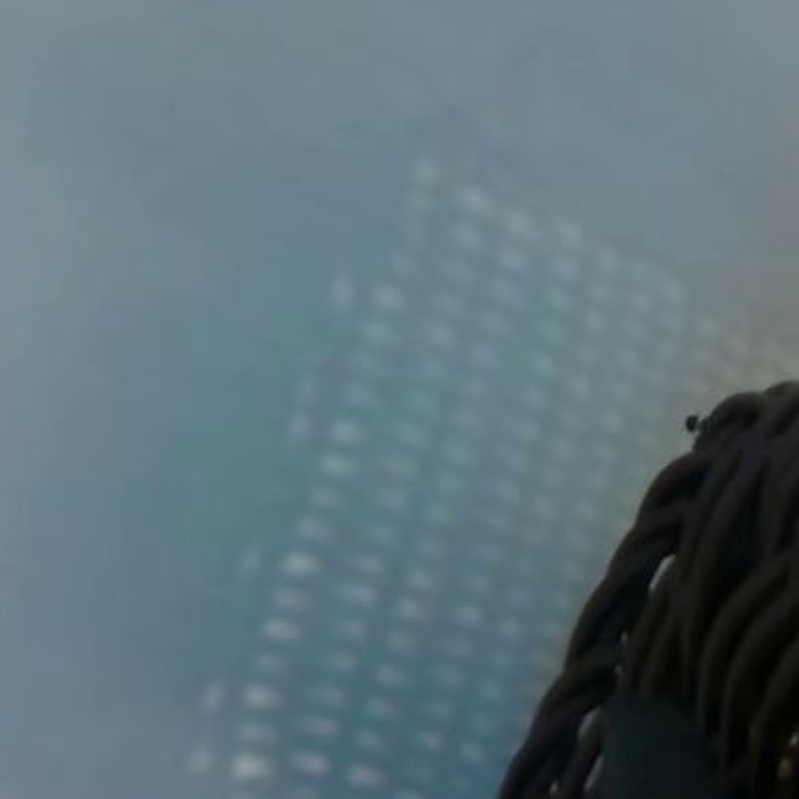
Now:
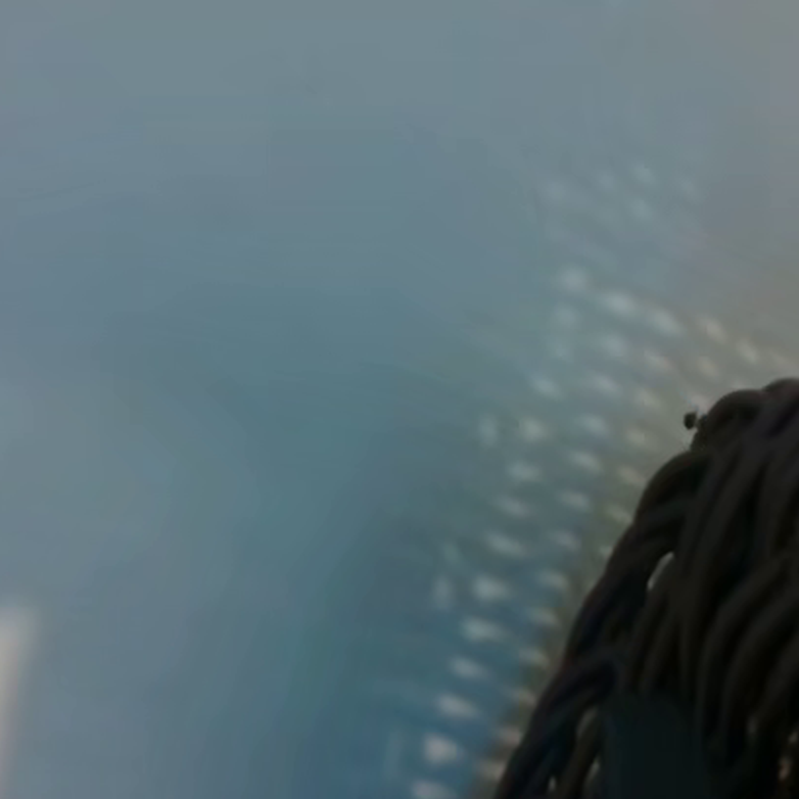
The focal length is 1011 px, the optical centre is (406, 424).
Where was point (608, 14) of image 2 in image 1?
out of view
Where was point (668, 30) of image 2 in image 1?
out of view
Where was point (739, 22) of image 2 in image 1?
out of view
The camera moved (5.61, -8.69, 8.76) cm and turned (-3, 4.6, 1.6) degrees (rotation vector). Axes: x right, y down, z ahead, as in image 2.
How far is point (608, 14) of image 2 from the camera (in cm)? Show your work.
Same point in image 1: out of view, so can't triangulate
Depth by eye ≈ 16.6 cm
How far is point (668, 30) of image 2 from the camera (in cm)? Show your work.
Same point in image 1: out of view, so can't triangulate
Depth by eye ≈ 17.0 cm
